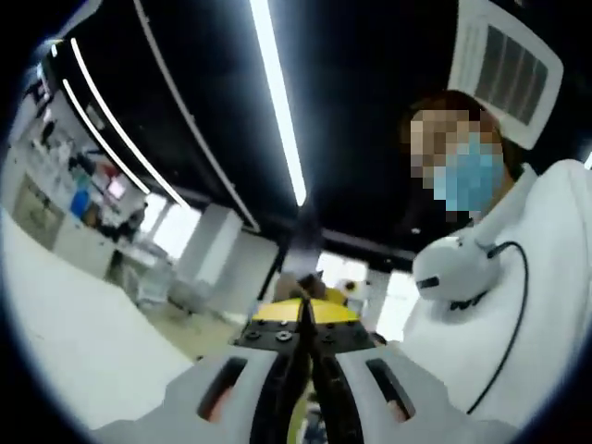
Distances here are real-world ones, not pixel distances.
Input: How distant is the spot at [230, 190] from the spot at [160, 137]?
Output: 2.1 metres
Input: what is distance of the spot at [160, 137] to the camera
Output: 3.2 metres
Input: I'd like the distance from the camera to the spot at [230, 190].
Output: 3.6 metres
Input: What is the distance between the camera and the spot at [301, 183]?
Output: 2.5 metres
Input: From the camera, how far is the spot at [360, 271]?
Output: 4.6 metres
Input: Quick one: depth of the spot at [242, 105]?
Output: 2.2 metres
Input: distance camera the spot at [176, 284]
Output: 2.8 metres
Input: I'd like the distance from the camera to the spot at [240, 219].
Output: 4.8 metres
